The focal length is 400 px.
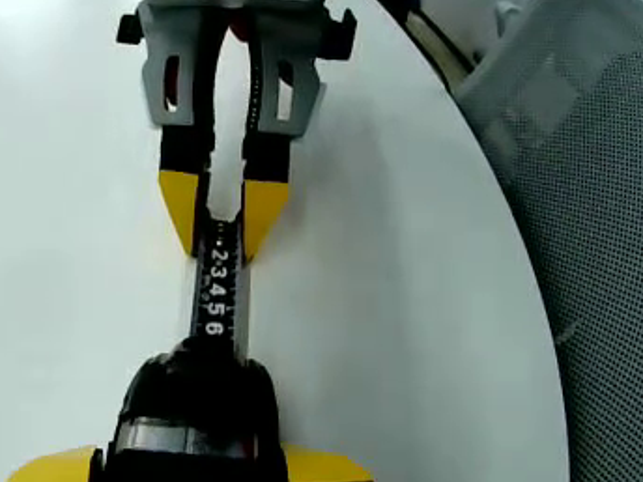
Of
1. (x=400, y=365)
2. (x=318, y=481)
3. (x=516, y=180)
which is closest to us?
(x=318, y=481)

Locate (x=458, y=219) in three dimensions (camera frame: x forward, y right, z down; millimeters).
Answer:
(269, 97, -15)

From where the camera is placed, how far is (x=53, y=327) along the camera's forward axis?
16.6 centimetres

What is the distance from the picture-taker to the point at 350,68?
367 mm

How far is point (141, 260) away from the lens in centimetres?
20.0

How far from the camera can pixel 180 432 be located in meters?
0.077

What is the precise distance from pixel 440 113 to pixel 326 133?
5.05 inches

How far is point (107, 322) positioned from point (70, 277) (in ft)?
0.123

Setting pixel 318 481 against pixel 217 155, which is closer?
pixel 318 481

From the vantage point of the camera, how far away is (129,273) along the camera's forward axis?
7.63 inches

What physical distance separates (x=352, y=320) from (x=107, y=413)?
0.425ft

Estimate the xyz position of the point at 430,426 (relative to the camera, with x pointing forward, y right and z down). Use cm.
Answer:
(18.1, 6.0, 8.9)

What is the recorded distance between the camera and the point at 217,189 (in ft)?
0.789

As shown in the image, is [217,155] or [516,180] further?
[516,180]

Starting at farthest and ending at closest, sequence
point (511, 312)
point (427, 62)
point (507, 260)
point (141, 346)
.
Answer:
point (427, 62), point (507, 260), point (511, 312), point (141, 346)

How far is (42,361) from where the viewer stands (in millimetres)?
154

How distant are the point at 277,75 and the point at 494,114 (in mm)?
257

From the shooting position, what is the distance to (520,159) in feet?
1.037

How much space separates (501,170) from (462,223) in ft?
0.344

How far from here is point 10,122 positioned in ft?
0.822

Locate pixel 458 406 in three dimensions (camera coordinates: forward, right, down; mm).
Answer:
(190, 77, 83)

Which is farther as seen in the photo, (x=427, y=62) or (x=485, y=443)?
(x=427, y=62)

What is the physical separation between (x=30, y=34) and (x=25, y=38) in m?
0.012
